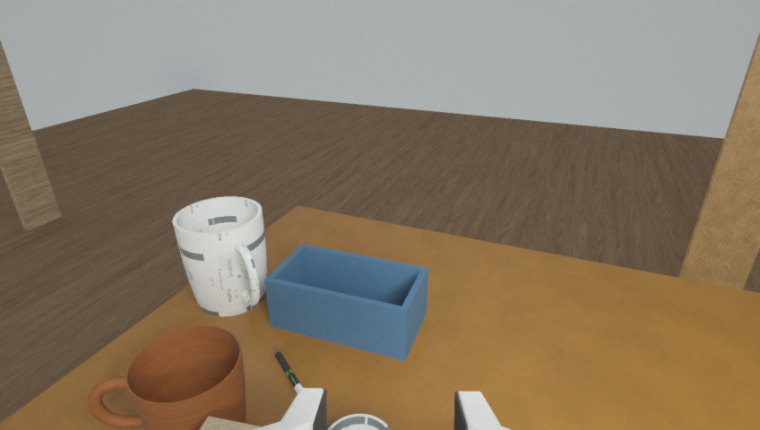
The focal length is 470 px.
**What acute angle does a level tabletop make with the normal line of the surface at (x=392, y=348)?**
0 degrees

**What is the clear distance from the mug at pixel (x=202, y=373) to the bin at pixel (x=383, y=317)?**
9.3 cm

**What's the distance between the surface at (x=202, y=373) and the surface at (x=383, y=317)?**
17.6 cm

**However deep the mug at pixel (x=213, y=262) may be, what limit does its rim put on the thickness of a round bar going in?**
8.8 cm

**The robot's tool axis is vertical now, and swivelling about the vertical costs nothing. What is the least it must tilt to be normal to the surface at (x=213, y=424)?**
0 degrees

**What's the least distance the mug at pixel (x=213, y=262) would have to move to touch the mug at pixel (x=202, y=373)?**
8.3 cm

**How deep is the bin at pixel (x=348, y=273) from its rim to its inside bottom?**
5.6 cm

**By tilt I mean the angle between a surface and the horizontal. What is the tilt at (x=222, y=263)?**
88 degrees

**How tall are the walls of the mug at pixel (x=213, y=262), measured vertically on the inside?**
11.0 cm

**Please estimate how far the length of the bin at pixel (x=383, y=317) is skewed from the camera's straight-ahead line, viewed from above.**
70 degrees

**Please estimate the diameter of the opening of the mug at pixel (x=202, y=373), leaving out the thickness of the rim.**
8.4 cm

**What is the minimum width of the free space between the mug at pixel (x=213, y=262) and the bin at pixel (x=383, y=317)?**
0.5 cm

